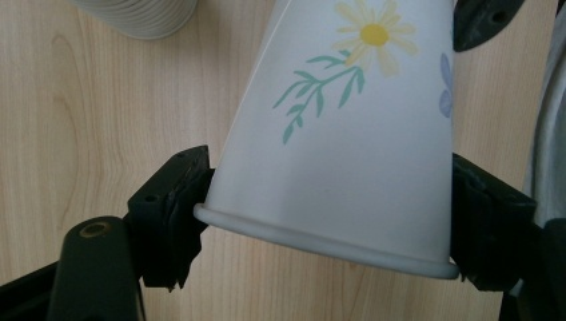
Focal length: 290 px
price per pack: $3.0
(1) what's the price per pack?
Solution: it's $3.0
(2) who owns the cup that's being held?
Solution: i can't tell who owns it just from the photo.
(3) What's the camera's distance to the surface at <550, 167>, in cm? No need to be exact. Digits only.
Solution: 23
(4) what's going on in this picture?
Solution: a black gripper is holding a white cup with a floral print over a light wood-grain surface, with another white ridged object at the top left.
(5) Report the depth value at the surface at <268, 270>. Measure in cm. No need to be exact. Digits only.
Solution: 22
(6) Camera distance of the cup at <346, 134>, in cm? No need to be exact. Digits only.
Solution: 5
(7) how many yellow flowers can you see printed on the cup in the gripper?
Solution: there's one yellow flower on it.
